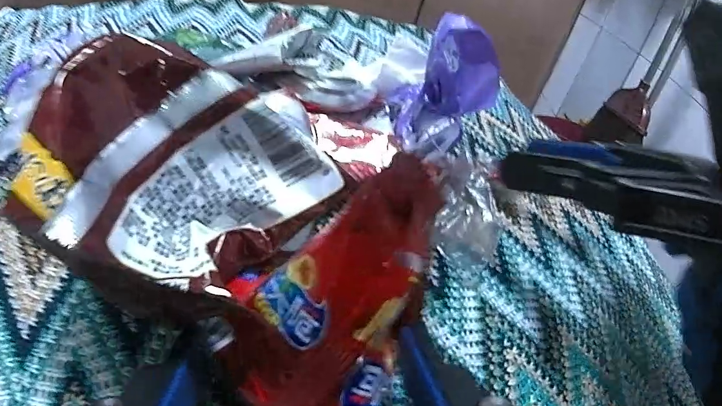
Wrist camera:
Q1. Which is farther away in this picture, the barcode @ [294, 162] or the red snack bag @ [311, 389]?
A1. barcode

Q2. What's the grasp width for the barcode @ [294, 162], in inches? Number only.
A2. 0.5

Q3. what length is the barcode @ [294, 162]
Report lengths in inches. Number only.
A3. 1.0

